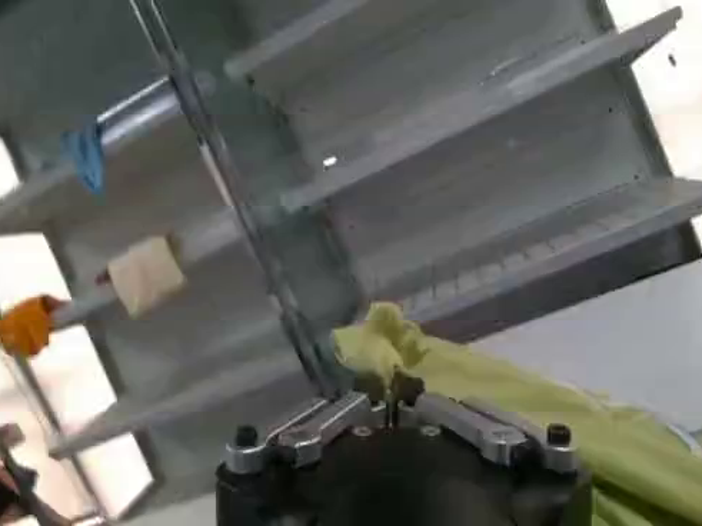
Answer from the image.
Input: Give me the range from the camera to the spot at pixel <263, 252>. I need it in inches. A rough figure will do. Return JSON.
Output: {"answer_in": 40}
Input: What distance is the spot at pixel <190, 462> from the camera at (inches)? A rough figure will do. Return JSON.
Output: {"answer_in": 66}
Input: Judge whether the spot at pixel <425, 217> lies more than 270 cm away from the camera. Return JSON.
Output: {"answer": false}
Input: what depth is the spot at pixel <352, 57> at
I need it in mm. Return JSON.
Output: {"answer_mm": 1386}
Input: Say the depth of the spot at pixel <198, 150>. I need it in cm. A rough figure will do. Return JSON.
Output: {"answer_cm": 152}
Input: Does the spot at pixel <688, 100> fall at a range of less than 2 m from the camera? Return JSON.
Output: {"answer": true}
